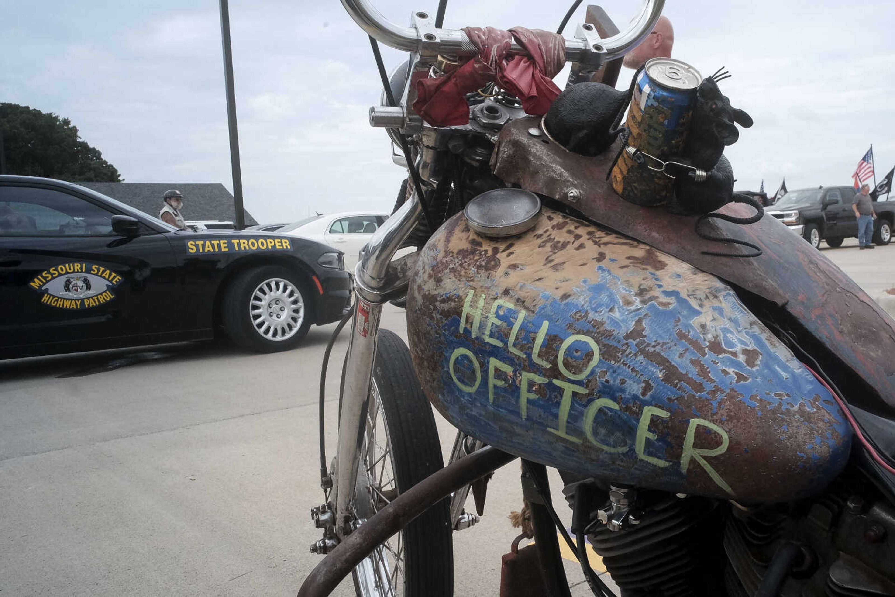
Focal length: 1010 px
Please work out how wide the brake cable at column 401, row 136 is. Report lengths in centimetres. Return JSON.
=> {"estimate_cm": 0.8}
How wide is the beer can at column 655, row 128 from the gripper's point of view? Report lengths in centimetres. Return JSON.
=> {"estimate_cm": 6.4}
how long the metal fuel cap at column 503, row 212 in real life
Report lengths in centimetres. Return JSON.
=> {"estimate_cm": 8.3}
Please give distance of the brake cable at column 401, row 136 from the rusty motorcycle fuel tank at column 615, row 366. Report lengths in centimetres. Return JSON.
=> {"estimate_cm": 57.1}
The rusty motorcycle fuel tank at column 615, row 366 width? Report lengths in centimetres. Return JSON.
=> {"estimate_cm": 23.4}
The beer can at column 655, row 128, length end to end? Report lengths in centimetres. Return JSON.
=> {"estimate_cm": 15.3}
